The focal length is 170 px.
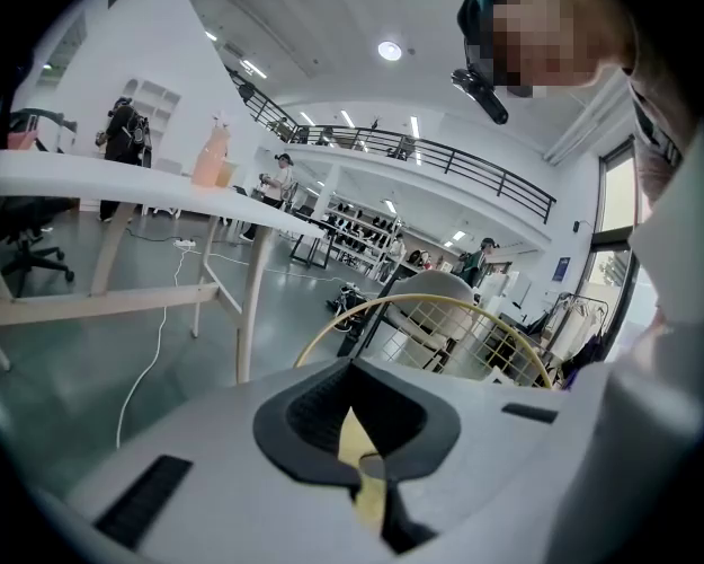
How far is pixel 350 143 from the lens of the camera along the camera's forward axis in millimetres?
3870

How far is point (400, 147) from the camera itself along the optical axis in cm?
345.7

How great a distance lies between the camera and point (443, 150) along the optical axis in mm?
3139

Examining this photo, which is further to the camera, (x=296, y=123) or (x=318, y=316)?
(x=296, y=123)

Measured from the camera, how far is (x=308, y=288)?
77.62 inches

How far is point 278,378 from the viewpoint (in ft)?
0.25

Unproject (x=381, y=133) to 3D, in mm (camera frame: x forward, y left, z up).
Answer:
(3598, -799, 3974)

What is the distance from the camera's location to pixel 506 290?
3.05 m

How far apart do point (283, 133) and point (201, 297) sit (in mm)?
6355

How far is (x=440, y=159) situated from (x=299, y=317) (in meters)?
4.43

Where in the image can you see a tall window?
[616, 217]

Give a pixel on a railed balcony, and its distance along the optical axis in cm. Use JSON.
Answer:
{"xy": [443, 160], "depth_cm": 314.3}

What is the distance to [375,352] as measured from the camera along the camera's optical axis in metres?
1.35

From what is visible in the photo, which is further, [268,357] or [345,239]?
[345,239]

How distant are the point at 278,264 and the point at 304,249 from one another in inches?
61.37

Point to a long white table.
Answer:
(136, 177)

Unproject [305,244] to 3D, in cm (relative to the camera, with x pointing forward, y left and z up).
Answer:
(436.6, 123.7, 100.9)

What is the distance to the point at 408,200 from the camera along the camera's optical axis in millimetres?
4565

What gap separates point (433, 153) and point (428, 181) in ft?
2.85

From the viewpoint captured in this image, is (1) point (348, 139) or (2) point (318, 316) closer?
(2) point (318, 316)
